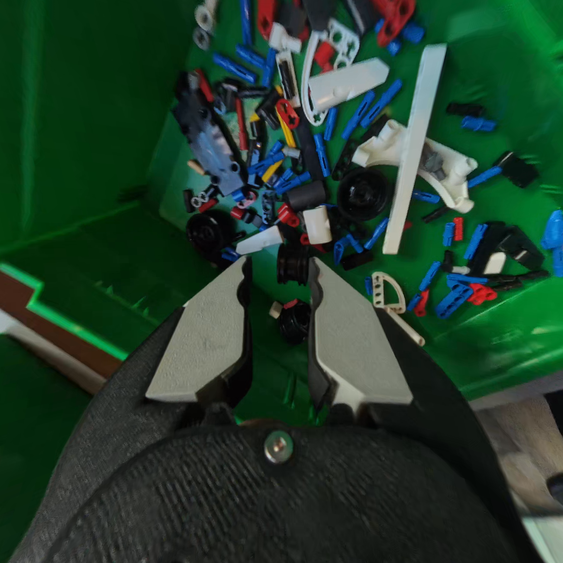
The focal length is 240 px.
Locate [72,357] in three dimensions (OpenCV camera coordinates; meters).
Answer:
(-0.166, 0.060, 0.188)

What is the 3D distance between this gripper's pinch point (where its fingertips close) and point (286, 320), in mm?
63

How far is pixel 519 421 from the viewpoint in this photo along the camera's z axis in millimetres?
1224

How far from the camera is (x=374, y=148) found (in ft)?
0.441

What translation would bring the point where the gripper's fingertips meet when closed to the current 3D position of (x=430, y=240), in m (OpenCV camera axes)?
(0.103, -0.013, 0.011)

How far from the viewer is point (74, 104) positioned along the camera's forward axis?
101 millimetres

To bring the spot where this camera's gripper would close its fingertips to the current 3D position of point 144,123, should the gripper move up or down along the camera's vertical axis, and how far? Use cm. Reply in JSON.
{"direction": "up", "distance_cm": 7.8}

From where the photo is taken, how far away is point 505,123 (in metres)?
0.117

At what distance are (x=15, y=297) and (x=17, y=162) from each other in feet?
0.456

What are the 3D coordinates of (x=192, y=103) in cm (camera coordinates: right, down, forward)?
(-5.2, -10.5, 13.9)

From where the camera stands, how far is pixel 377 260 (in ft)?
0.579

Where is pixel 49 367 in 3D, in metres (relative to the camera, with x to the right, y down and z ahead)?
(-0.195, 0.073, 0.199)

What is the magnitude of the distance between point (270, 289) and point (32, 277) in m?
0.147

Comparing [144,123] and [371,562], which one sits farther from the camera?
[144,123]

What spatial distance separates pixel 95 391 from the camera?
20.9 cm

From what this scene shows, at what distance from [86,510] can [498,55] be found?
179 mm

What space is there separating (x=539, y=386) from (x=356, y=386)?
26.5 cm

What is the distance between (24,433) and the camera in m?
0.170

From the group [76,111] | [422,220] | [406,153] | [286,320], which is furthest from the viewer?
[286,320]

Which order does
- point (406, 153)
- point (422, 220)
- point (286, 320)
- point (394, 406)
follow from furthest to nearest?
point (286, 320) > point (422, 220) > point (406, 153) > point (394, 406)

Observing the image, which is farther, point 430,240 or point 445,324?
point 445,324

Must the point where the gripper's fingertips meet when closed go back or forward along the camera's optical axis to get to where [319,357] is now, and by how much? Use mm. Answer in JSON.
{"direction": "back", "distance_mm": 79}

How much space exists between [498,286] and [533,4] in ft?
0.508

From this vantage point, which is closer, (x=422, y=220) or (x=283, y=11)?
(x=283, y=11)

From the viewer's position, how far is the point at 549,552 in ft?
4.746

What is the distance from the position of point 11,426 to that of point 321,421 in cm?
21.9

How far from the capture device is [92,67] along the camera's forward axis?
0.317 feet
